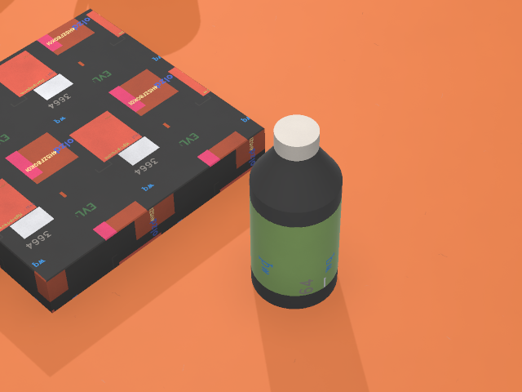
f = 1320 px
The camera sees the bottle located at (295, 217) at a depth of 87.0 centimeters.
The camera sees point (198, 136) at a depth of 101.0 centimeters.
The camera sees the box located at (104, 154) at a depth of 99.7 centimeters.
The camera sees point (488, 149) at a depth of 104.9 centimeters.
The camera sees point (115, 187) at a depth of 97.4 centimeters.
The camera sees point (135, 152) at a depth of 99.9 centimeters.
